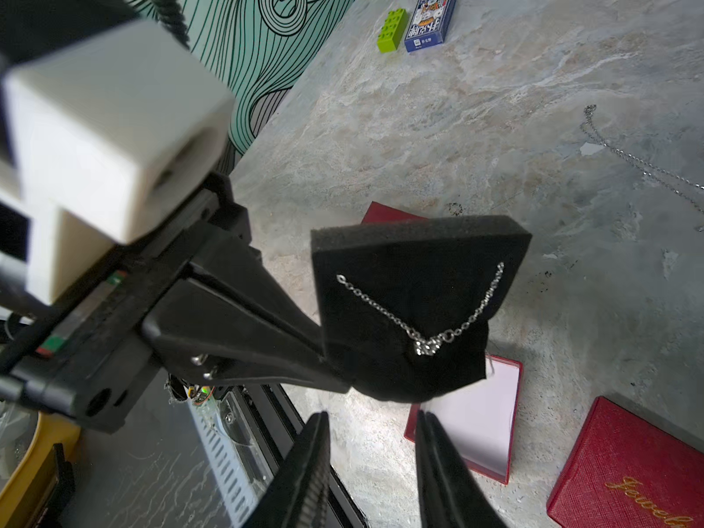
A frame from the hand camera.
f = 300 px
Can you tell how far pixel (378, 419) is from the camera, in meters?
Roughly 0.297 meters
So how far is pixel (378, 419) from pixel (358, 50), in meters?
Roughly 0.576 meters
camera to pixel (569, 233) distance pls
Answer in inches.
Roughly 10.5 inches
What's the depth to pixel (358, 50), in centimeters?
Roughly 55.1 centimeters
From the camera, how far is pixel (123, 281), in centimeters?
Roughly 10.8 centimeters
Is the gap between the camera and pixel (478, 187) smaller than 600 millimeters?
Yes
